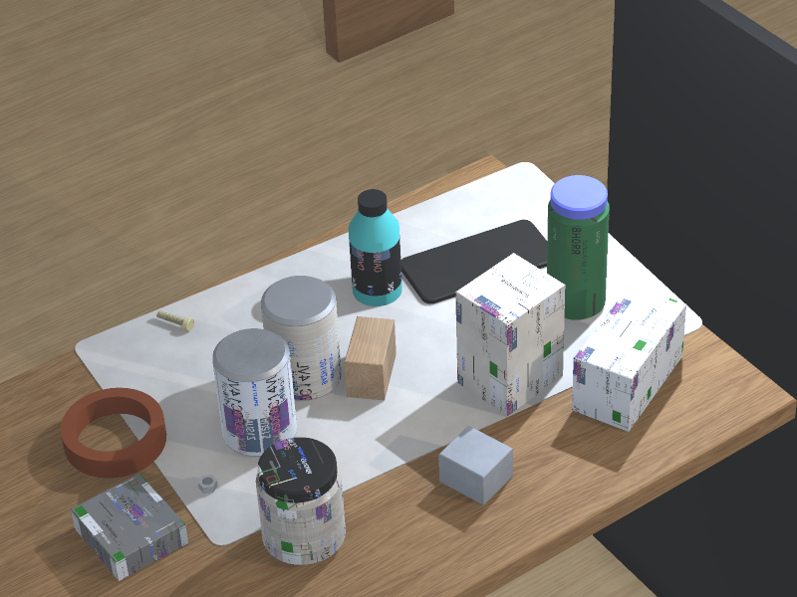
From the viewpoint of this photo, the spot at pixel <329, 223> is 11.5 ft away.
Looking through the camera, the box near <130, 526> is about 6.2 ft away.
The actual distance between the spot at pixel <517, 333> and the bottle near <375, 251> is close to 0.7 ft.
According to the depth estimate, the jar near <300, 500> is 6.0 ft from the camera.
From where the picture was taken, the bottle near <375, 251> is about 6.9 ft away.
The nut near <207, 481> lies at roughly 6.5 ft from the camera.
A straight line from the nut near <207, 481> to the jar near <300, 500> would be 0.6 ft long.
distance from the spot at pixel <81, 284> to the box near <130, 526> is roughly 5.1 ft
